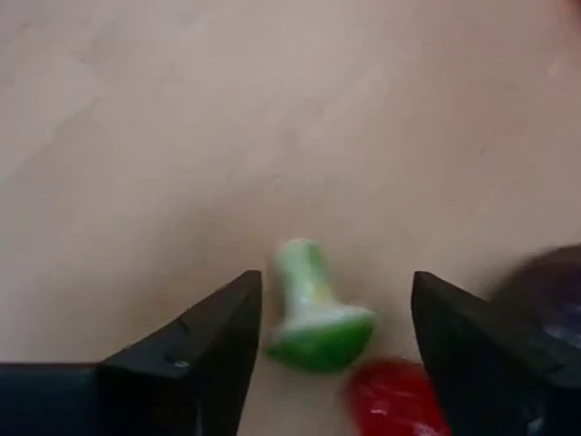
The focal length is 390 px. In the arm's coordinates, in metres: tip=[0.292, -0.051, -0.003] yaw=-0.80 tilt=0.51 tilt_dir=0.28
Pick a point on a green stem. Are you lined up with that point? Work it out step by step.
Green stem: at (310, 302)
Going straight down, the gripper lands at: (325, 290)
Gap right in the image ≈ -0.008 m
Gap up in the image ≈ -0.002 m
Image right, in the arm's axes = (cos(yaw), sin(yaw)) = (cos(-0.80), sin(-0.80)) = (0.697, -0.717)
Image up, in the arm's axes = (-sin(yaw), cos(yaw)) = (0.717, 0.697)
Move = gap right · image right + gap up · image up = -0.008 · (0.697, -0.717) + (-0.002) · (0.717, 0.697) = (-0.007, 0.004) m
New position = tip + move = (0.292, -0.051) + (-0.007, 0.004) = (0.285, -0.047) m
Distance to move = √((-0.007)² + 0.004²) = 0.008 m
Lined up (within 0.02 m)? 0.008 < 0.02, so yes
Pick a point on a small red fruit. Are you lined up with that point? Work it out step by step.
Small red fruit: at (395, 400)
Going straight down, the gripper lands at: (325, 290)
Gap right in the image ≈ 0.015 m
Gap up in the image ≈ -0.028 m
Image right, in the arm's axes = (cos(yaw), sin(yaw)) = (cos(-0.80), sin(-0.80)) = (0.697, -0.717)
Image up, in the arm's axes = (-sin(yaw), cos(yaw)) = (0.717, 0.697)
Move = gap right · image right + gap up · image up = 0.015 · (0.697, -0.717) + (-0.028) · (0.717, 0.697) = (-0.010, -0.030) m
New position = tip + move = (0.292, -0.051) + (-0.010, -0.030) = (0.282, -0.081) m
Distance to move = √((-0.010)² + (-0.030)²) = 0.032 m
Lined up (within 0.02 m)? 0.032 ≥ 0.02, so no
